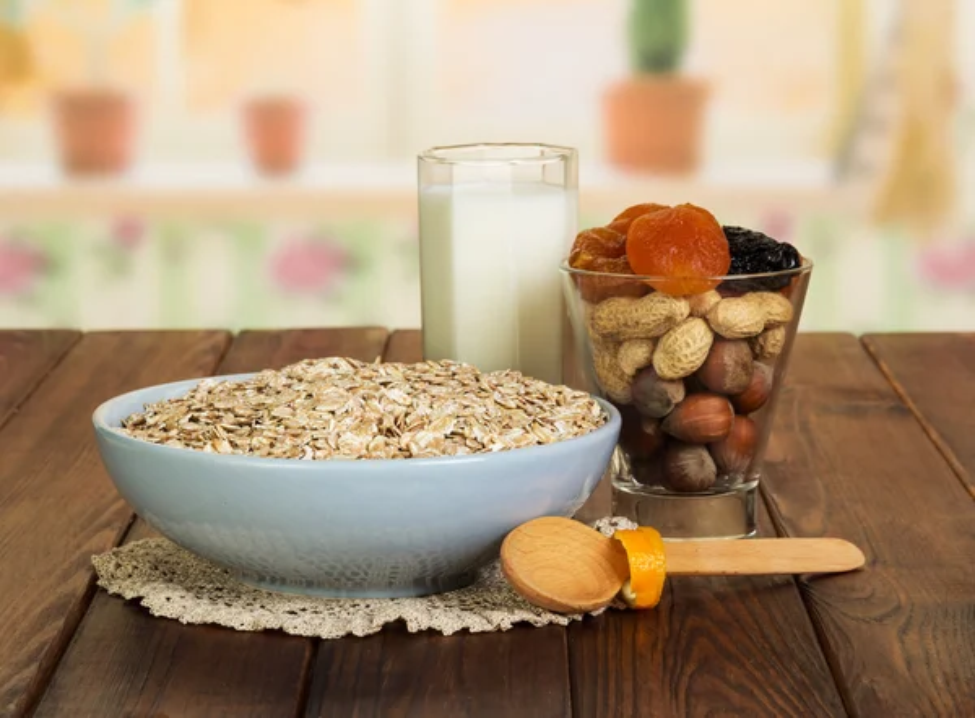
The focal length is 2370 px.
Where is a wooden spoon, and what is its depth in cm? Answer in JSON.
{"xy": [605, 566], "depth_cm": 89.1}
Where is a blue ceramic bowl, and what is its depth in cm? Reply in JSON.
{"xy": [346, 506], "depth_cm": 86.4}
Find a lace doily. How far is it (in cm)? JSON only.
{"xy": [311, 614], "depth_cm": 88.1}
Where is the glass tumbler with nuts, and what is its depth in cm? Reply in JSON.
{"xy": [684, 359], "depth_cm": 95.7}
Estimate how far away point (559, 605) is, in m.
0.87
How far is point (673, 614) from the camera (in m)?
0.89
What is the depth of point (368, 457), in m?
0.88
